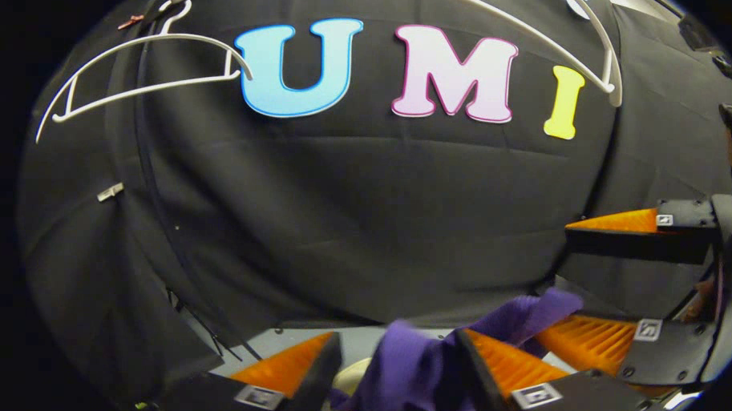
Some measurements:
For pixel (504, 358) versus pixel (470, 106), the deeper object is pixel (470, 106).
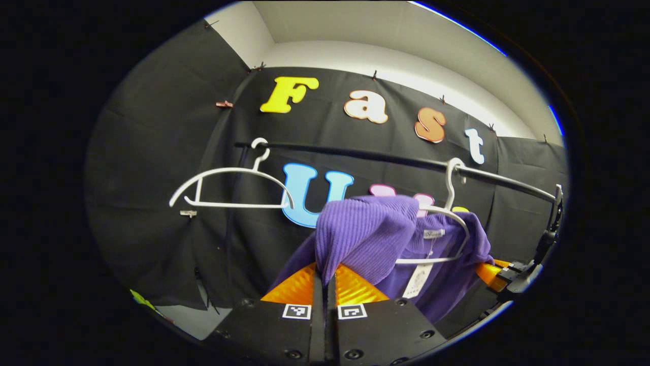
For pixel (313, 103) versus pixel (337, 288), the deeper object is pixel (313, 103).
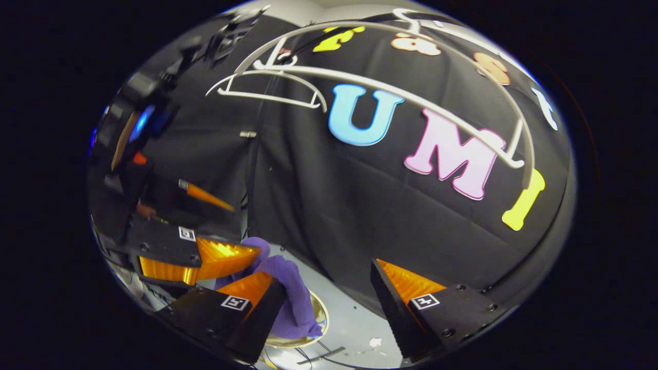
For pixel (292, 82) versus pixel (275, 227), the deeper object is pixel (275, 227).
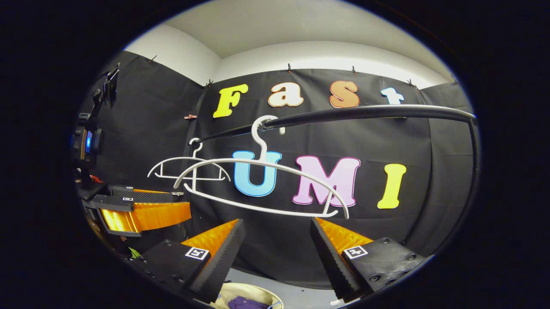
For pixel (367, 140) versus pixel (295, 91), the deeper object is pixel (295, 91).
